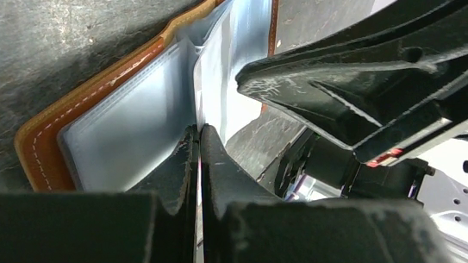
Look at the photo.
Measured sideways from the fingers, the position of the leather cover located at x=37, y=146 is 44 millimeters left.
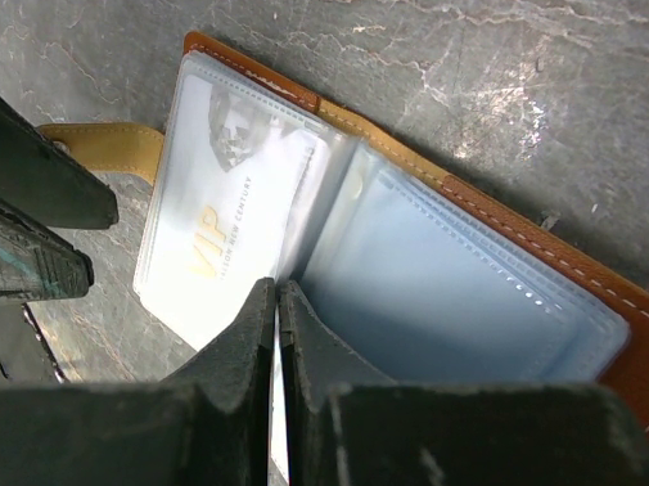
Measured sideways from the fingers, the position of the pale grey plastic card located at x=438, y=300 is 37 millimeters right.
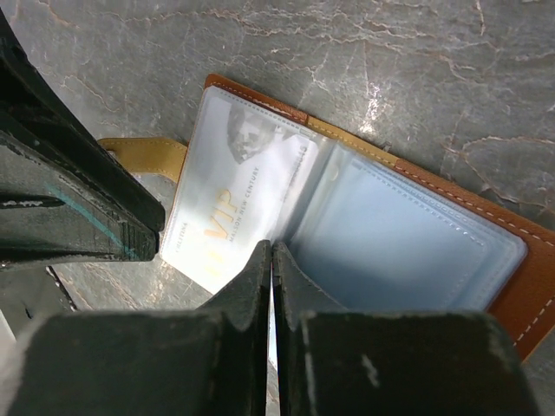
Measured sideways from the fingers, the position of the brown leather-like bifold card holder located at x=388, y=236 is 43 millimeters right.
